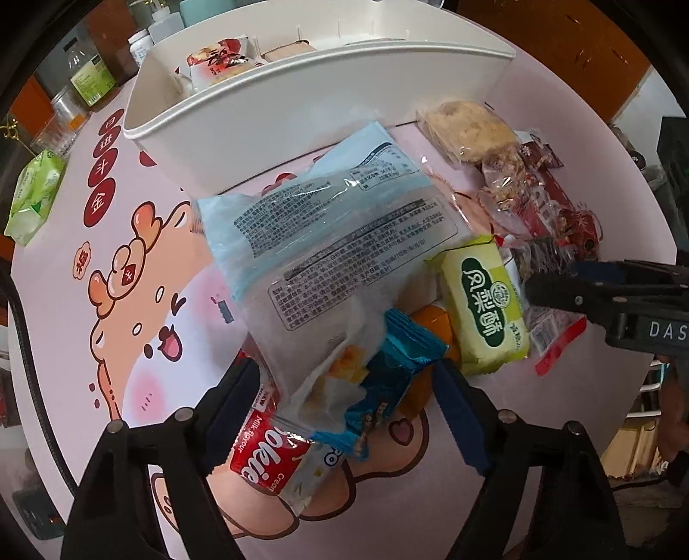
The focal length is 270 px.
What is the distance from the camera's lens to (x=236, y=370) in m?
0.09

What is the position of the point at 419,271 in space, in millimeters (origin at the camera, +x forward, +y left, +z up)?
(126, -37, 10)

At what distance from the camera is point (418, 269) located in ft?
0.41

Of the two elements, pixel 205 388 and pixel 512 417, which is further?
pixel 205 388

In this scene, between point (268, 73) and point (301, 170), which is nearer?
point (268, 73)

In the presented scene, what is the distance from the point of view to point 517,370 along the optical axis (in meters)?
0.14

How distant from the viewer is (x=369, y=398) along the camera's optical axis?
102 mm

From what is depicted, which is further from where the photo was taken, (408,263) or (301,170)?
(301,170)

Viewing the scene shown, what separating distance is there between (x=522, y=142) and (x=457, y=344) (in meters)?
0.21

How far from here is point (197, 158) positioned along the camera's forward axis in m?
0.12

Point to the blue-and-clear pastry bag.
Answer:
(319, 254)

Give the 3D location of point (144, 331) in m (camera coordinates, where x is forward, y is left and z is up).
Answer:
(0.144, 0.136, -0.027)

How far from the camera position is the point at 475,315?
11.0cm

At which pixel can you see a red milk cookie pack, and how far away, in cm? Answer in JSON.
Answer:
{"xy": [267, 452], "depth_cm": 11.4}

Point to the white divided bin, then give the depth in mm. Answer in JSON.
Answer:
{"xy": [302, 112], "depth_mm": 133}

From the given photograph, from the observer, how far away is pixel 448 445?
12.9 centimetres

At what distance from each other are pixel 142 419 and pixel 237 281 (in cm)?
12.5

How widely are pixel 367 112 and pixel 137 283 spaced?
0.21 metres

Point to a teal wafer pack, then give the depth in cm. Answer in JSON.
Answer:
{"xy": [401, 366], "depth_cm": 10.4}

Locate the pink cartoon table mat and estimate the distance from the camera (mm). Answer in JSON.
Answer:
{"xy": [142, 302], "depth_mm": 149}

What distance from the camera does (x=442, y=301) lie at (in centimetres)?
12.3

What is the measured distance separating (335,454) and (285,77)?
194 mm
